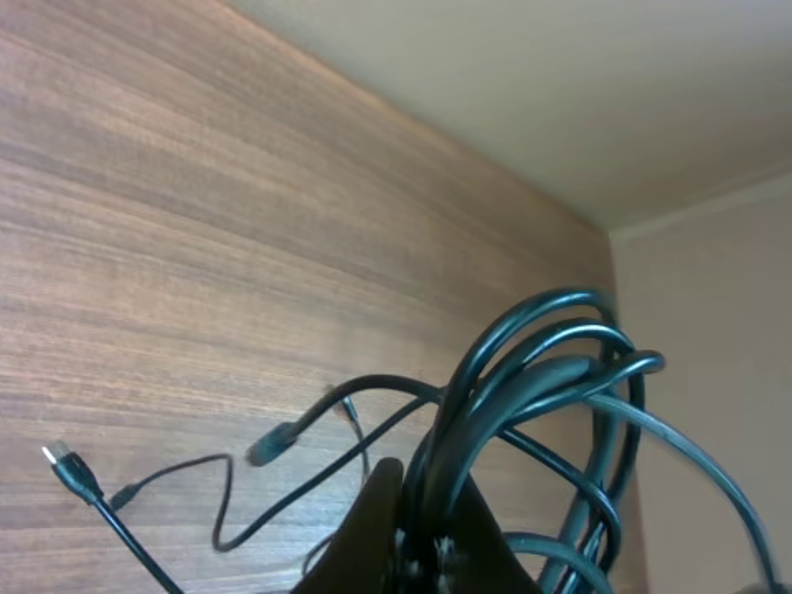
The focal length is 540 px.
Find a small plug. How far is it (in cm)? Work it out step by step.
Location: (70, 469)
Edge pixels: (46, 445), (102, 501)
Size in the image = √((102 − 46)² + (501 − 445)²) = 79 px
True size ≈ 5.1 cm
Depth = focal length × true size / size in the image = 540 × 5.1 / 79 = 34.9 cm
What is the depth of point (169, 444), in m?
0.39
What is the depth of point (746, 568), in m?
0.73
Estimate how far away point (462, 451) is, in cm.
8.2
